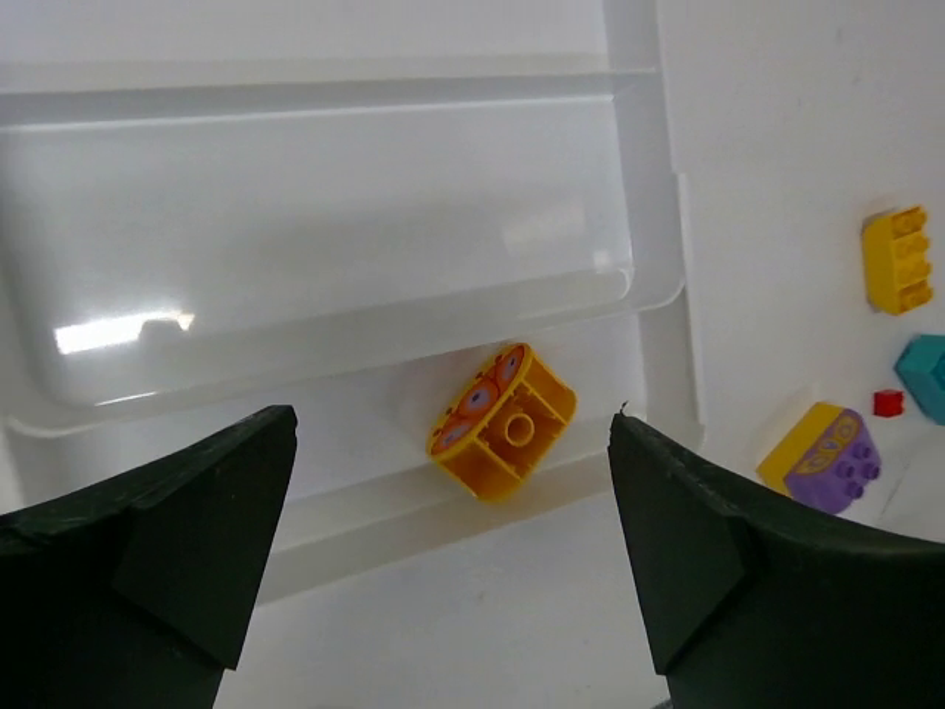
Input: camera to the yellow brick near (899, 259) distance pls
Roughly is fine.
Output: Approximately 35 centimetres
Input: Between the yellow-orange brick near (502, 426) and the yellow brick near (899, 259), what's the distance? Roughly is fine.
Output: Approximately 29 centimetres
Input: What size is the yellow brick near (899, 259) along its longest edge? Roughly is fine.
Output: Approximately 6 centimetres
